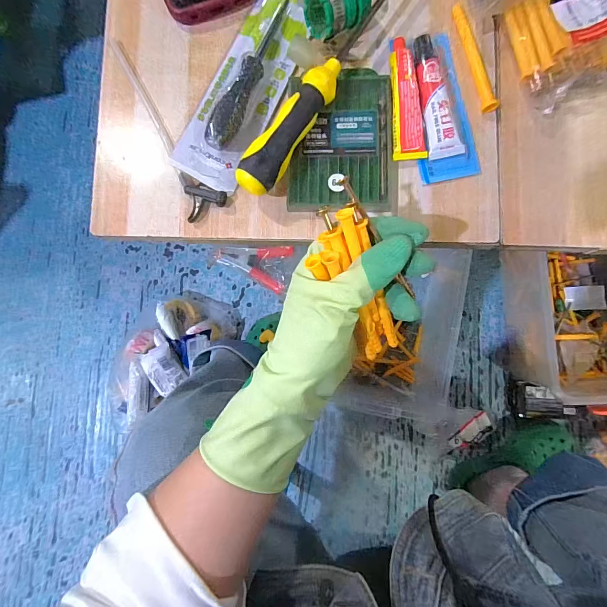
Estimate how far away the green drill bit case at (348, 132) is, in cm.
28.4
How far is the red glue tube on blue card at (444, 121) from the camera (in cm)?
28.3
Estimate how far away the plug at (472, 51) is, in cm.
28.6
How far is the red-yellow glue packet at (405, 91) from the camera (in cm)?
28.0
